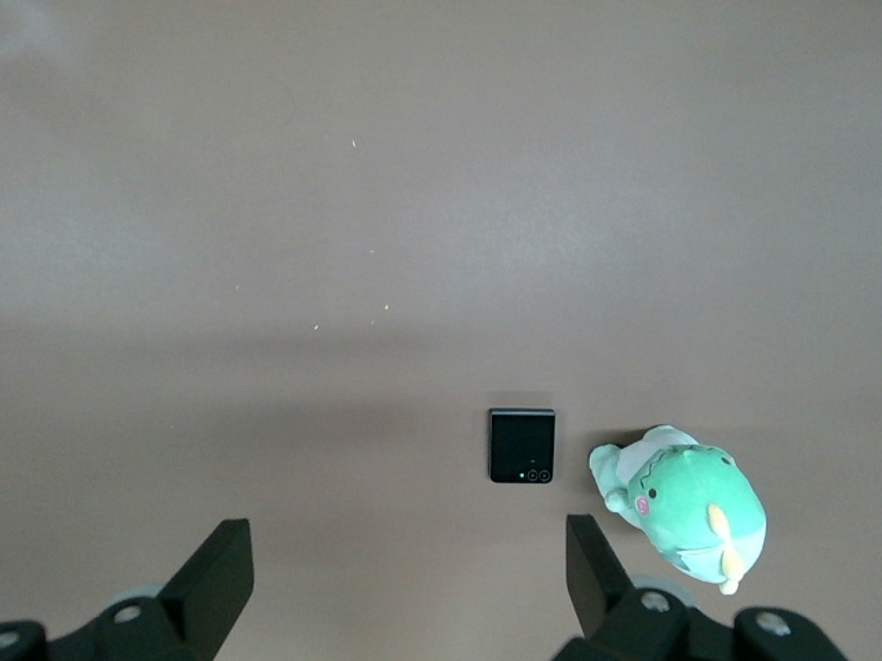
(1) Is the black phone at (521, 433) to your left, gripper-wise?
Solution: No
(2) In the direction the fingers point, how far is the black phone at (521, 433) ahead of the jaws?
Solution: 41.3 centimeters
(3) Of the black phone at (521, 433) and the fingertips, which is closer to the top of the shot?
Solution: The black phone at (521, 433)
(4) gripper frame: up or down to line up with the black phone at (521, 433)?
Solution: Down
